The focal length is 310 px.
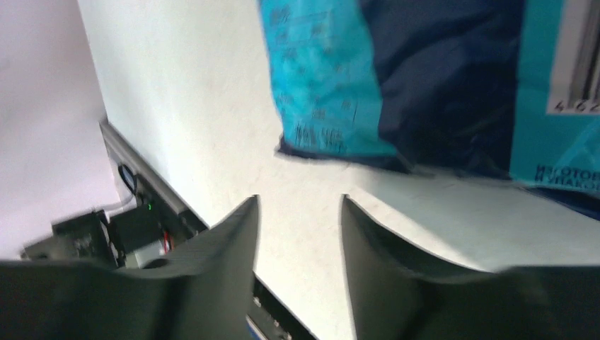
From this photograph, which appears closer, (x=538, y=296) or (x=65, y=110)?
(x=538, y=296)

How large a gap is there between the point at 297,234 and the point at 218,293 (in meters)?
0.14

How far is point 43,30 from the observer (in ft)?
1.66

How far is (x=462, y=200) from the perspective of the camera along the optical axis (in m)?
0.12

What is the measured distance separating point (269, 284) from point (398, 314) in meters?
0.23

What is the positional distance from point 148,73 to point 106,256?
0.23 meters

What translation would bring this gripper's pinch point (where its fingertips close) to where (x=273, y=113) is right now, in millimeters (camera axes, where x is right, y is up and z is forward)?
(-17, 53, 46)

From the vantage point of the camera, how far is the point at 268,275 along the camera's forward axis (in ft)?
0.89

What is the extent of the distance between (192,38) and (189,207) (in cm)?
20.4

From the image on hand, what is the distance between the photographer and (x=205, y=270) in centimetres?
6.8

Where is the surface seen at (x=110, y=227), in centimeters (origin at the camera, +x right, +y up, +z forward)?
(-25.5, -7.6, 40.2)

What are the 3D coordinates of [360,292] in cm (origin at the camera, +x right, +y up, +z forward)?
(1.9, -4.0, 10.1)

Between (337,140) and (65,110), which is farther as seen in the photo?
(65,110)

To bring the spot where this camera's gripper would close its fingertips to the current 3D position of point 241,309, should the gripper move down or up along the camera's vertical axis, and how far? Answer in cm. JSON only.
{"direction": "down", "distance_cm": 3.1}

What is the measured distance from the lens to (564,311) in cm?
3.1

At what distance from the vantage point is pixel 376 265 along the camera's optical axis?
3.18 inches

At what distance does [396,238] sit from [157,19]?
294 millimetres

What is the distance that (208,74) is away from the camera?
0.791 ft

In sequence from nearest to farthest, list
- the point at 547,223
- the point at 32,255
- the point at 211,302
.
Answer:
the point at 211,302 < the point at 547,223 < the point at 32,255

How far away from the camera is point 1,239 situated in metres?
0.59

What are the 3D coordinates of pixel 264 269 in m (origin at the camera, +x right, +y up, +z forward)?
(-0.034, -0.089, 0.274)

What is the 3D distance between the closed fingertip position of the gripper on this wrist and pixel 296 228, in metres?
0.07

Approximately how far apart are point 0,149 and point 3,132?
0.107 feet

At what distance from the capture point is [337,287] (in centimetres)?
20.2

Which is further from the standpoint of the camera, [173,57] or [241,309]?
[173,57]

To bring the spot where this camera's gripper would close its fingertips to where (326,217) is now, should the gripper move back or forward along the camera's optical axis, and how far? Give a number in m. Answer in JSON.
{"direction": "forward", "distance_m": 0.039}

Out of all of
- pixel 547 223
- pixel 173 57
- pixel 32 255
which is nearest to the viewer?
pixel 547 223
